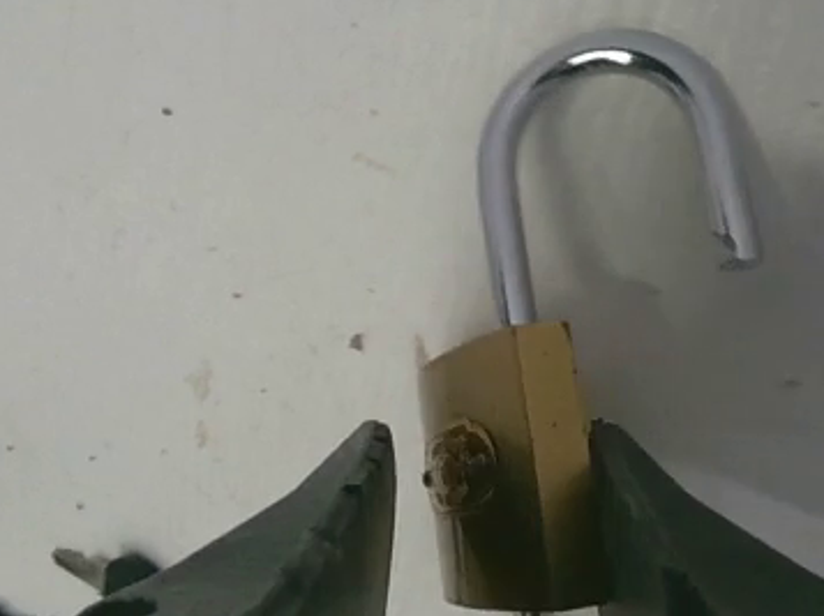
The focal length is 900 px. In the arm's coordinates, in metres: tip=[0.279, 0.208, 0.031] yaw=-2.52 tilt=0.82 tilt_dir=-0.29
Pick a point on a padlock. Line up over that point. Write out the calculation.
Padlock: at (506, 418)
Going straight down, the gripper lands at: (493, 440)
Gap right in the image ≈ 0.009 m
Gap up in the image ≈ 0.009 m
Image right, in the arm's axes = (cos(yaw), sin(yaw)) = (cos(-2.52), sin(-2.52)) = (-0.813, -0.582)
Image up, in the arm's axes = (-sin(yaw), cos(yaw)) = (0.582, -0.813)
Move = gap right × image right + gap up × image up = 0.009 × (-0.813, -0.582) + 0.009 × (0.582, -0.813) = (-0.002, -0.013) m
New position = tip + move = (0.279, 0.208) + (-0.002, -0.013) = (0.277, 0.195) m
Length of the move = √((-0.002)² + (-0.013)²) = 0.013 m
Lined up before the move (within 0.02 m)? 0.013 < 0.02, so yes
